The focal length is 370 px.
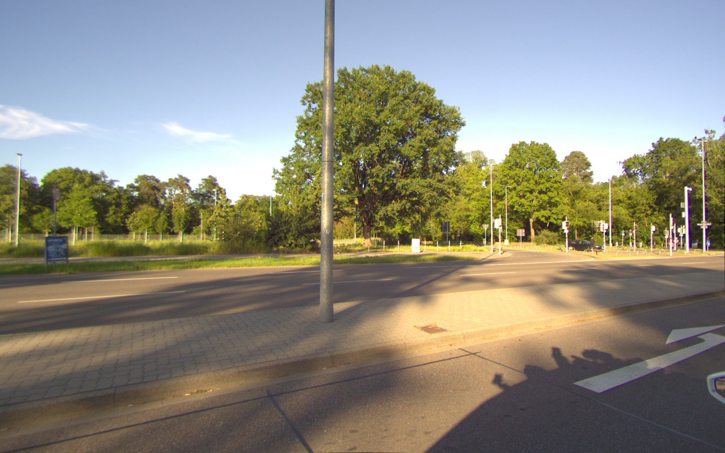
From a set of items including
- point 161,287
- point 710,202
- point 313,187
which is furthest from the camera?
point 710,202

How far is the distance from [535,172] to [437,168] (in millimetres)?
45638

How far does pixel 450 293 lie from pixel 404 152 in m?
31.7

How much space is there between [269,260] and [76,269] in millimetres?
7017

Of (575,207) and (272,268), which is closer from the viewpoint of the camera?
(272,268)

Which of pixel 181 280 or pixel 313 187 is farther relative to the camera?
pixel 313 187

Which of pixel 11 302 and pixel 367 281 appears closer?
pixel 11 302

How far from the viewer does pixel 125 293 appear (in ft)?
26.4

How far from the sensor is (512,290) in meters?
8.35

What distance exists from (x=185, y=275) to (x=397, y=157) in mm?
31631

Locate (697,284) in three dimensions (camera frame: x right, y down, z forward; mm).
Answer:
(8930, 1437, 9997)

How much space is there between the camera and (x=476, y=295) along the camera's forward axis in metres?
7.58

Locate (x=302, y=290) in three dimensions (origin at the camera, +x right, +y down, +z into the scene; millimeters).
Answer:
(-1468, 1385, 8739)

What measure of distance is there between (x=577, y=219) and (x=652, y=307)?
252 feet

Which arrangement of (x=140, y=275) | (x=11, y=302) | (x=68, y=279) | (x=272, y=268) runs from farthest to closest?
(x=272, y=268) → (x=140, y=275) → (x=68, y=279) → (x=11, y=302)

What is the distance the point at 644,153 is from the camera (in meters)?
79.4

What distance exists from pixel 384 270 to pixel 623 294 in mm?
7569

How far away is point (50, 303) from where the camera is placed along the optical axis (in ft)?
22.7

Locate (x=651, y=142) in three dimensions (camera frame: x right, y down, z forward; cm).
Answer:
(6030, -1761, 7839)

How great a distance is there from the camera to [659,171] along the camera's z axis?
76568 millimetres

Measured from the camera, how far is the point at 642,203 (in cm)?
7076

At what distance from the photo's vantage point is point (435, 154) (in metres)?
37.2

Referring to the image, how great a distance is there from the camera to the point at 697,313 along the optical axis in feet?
22.8
